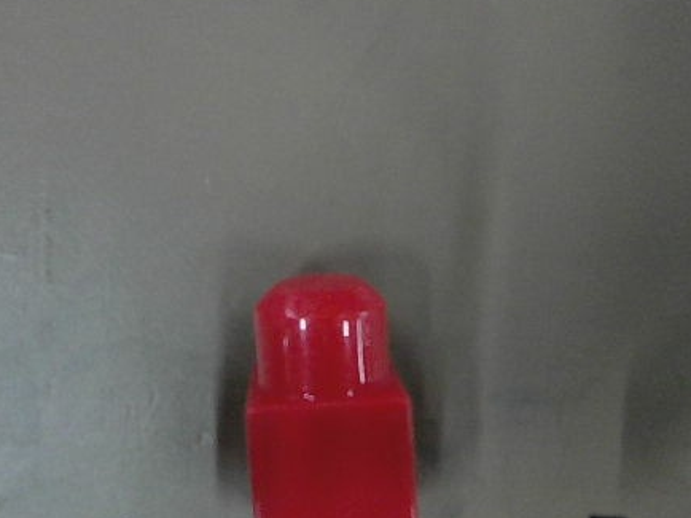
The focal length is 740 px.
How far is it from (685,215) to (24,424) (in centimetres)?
15.6

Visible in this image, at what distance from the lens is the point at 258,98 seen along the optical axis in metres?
0.158

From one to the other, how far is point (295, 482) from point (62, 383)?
62 millimetres

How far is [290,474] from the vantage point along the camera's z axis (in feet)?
0.453

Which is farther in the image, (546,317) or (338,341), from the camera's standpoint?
(546,317)

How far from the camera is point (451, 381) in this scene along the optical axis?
17.0 cm

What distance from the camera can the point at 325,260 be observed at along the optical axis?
0.164 m

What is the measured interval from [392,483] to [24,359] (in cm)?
8.6

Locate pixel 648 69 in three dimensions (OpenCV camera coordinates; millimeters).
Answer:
(65, -41, 163)

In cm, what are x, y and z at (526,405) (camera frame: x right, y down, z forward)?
(4.1, 3.4, 17.3)

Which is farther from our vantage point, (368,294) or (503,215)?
(503,215)

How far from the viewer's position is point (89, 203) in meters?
0.158

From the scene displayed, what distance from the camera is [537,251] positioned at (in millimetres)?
167

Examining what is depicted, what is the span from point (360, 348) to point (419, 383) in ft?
0.110

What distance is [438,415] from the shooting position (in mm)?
171

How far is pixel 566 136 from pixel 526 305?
0.038 metres

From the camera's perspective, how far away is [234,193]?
0.160 meters

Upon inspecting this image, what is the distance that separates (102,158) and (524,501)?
124 millimetres

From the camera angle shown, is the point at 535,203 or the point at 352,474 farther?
the point at 535,203

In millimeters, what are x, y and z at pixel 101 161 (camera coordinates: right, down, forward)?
(-53, -21, 157)

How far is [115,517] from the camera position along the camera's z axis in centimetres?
16.9
